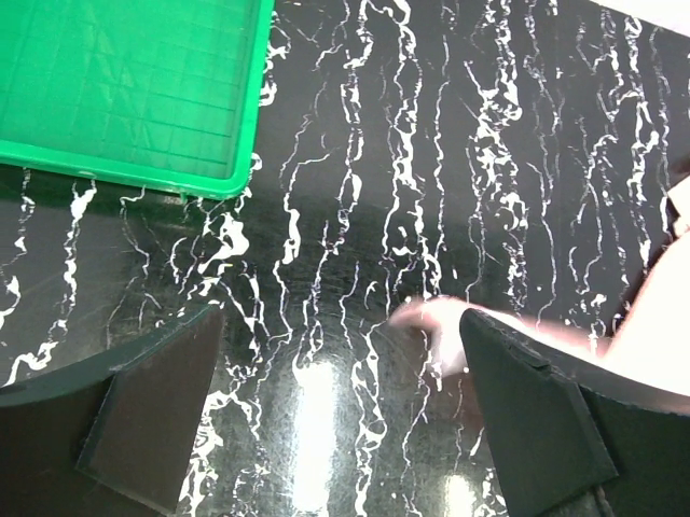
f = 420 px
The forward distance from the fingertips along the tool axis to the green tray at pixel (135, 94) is 272 millimetres.
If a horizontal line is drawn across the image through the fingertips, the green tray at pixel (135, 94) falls above it.
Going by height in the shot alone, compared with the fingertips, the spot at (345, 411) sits lower.
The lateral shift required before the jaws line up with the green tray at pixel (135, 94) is 188 millimetres left.
